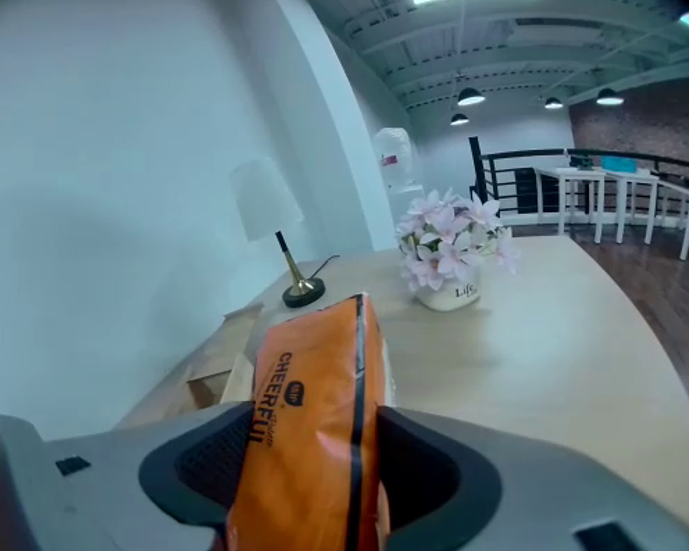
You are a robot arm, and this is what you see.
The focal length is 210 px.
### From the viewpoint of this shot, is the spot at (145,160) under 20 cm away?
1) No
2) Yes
1) No

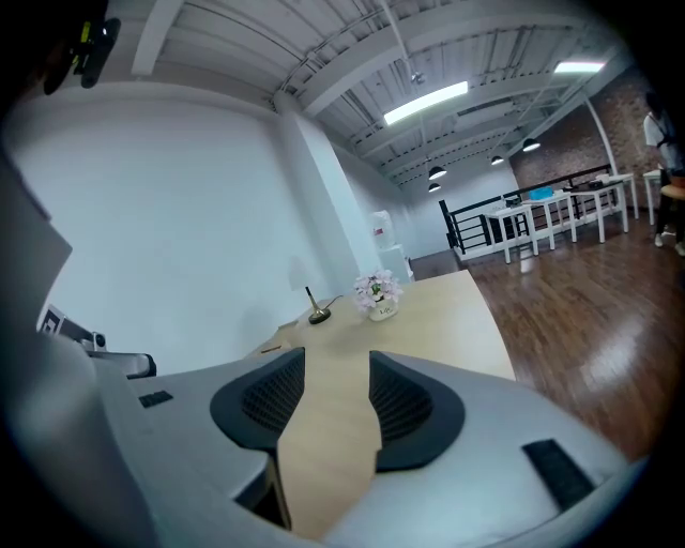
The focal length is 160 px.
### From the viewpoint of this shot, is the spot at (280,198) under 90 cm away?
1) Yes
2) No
2) No

